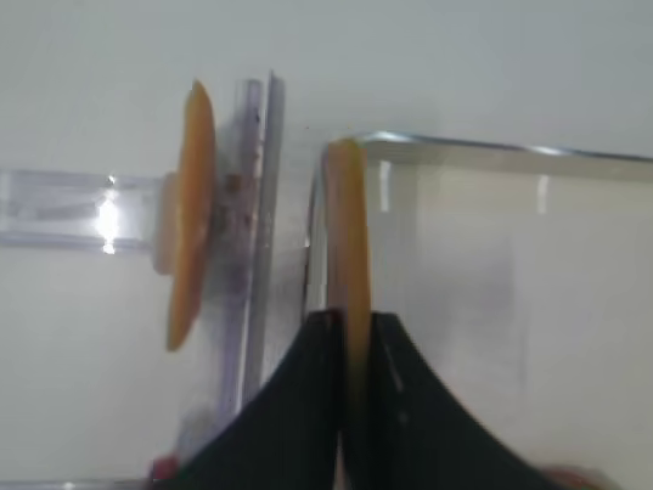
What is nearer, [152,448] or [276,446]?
[276,446]

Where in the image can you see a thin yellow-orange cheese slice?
(348, 219)

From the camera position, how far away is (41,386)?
272mm

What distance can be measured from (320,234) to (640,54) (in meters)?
0.186

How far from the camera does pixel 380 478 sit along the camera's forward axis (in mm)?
95

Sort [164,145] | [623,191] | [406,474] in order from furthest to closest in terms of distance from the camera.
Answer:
[623,191] → [164,145] → [406,474]

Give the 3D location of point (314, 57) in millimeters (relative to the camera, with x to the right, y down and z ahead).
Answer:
(-6, -88, 276)

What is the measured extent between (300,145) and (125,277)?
9.9 centimetres

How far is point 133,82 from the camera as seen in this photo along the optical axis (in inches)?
10.55

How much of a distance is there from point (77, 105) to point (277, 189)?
0.095 meters

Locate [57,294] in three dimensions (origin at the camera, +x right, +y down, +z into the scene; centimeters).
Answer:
(-11.8, 2.1, 27.1)

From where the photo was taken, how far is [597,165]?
11.32 inches

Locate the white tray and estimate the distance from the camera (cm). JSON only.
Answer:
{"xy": [542, 153], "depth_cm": 27.9}

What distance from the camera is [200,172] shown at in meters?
0.178

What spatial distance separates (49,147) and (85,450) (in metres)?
0.134

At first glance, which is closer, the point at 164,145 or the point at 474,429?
the point at 474,429

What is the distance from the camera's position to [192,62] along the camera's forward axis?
0.886 ft

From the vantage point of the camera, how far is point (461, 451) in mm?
72

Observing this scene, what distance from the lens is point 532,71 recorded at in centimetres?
28.7
